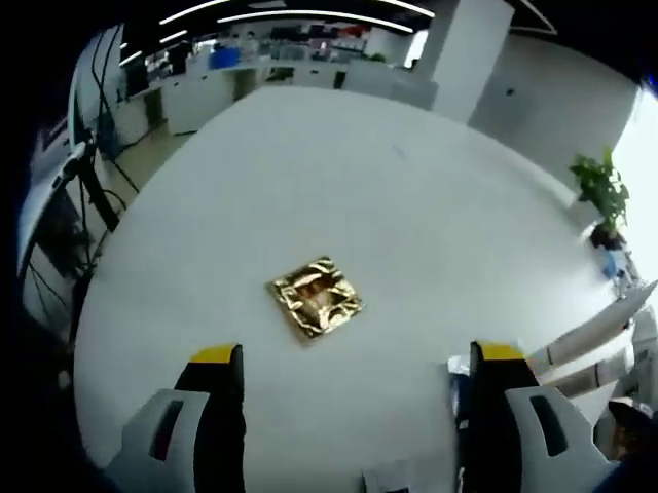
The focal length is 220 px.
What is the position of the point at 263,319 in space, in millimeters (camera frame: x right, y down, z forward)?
(-67, 53, 156)

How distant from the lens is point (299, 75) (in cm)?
143.9

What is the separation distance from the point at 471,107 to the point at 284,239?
2.768 metres

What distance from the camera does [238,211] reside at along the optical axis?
219 millimetres

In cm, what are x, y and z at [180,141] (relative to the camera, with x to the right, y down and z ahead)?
(-185.2, -122.5, 161.1)

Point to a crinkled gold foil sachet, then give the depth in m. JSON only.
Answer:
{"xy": [316, 296], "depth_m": 0.177}

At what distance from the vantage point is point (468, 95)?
5.606ft

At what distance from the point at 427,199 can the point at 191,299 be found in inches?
12.23

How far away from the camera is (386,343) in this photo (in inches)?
6.38

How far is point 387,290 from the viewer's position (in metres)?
0.194

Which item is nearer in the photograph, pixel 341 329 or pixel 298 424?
pixel 298 424

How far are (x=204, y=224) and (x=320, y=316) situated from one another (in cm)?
16.2

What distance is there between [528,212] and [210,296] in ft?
2.007

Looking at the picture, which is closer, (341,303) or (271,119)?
(341,303)

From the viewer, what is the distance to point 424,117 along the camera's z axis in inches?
25.09

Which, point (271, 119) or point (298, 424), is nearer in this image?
point (298, 424)

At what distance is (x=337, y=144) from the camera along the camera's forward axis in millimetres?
353

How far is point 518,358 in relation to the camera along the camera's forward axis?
65mm
